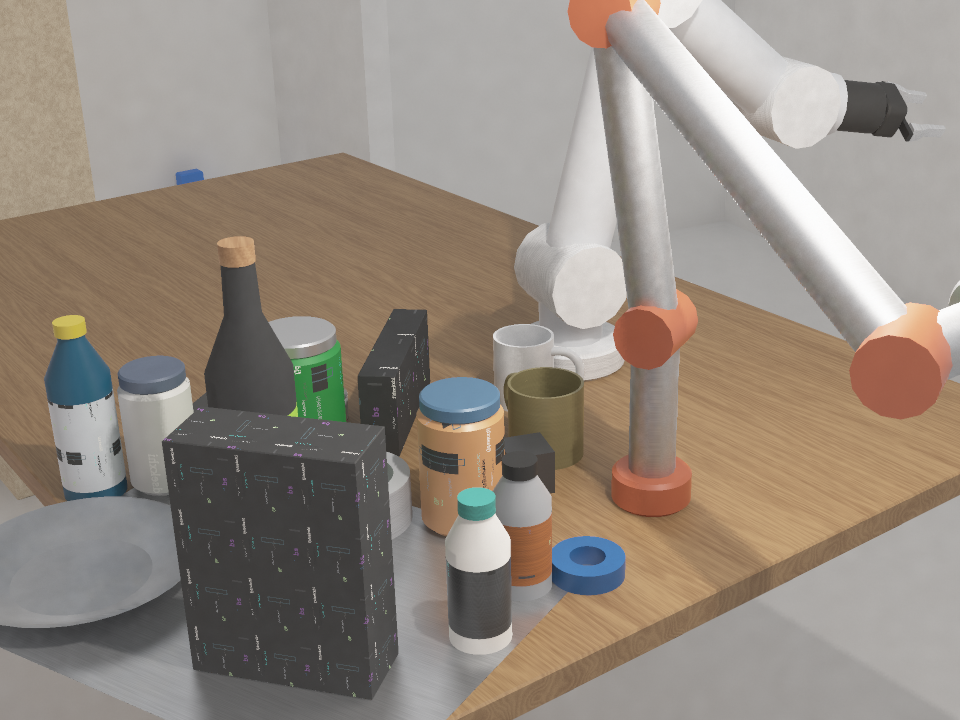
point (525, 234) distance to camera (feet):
6.7
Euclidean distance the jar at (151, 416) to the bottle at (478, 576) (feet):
1.4
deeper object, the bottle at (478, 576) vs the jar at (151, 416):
jar
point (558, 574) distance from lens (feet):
3.7
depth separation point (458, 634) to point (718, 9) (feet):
1.4
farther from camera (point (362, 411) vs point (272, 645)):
point (362, 411)
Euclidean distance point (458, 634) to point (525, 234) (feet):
3.5
